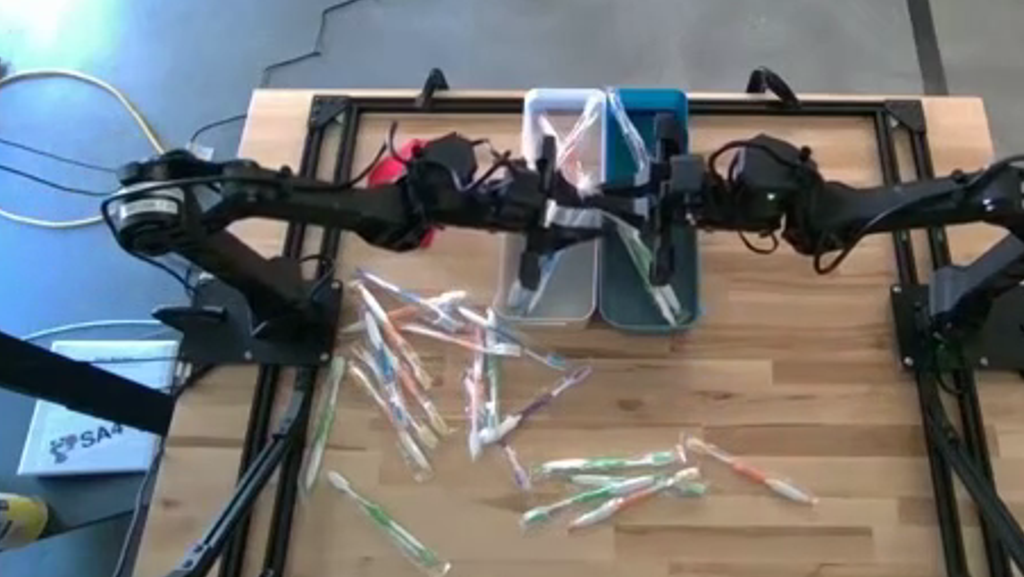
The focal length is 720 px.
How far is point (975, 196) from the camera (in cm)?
69.1
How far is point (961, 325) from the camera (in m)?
0.910
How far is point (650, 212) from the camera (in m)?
0.761
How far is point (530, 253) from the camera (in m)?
0.818
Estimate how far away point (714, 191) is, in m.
0.775
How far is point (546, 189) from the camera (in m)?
0.866
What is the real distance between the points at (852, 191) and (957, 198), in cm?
10.3
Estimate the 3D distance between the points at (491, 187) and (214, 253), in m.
0.302
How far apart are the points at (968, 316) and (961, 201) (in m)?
0.267
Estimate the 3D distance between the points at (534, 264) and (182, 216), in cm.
35.3
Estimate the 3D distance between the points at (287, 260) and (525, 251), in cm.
32.6
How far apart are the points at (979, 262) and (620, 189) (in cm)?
43.8
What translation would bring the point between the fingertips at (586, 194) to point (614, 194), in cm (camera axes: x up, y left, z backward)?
0.0, -3.0, -0.5
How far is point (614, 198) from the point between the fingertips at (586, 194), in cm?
3.2
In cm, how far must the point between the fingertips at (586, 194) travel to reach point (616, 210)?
3.7
